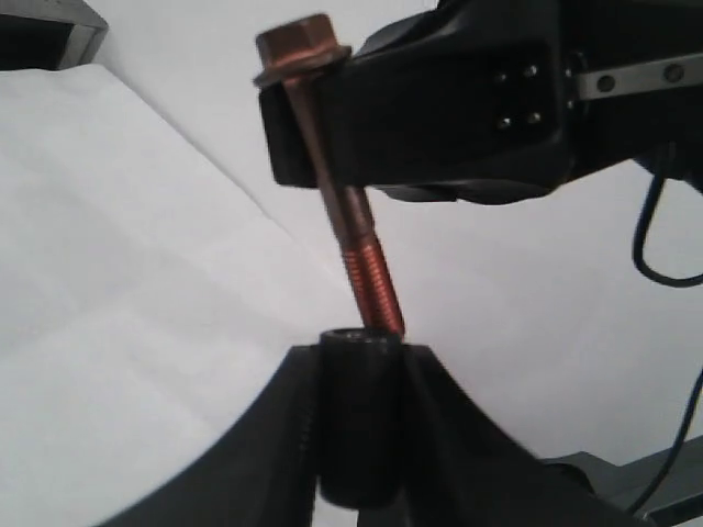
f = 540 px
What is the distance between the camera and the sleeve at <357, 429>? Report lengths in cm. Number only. 10.5
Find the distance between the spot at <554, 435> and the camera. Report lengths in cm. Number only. 76.3
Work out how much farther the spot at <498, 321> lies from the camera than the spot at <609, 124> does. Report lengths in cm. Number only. 60.8
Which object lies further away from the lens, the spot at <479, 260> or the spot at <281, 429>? spot at <479, 260>
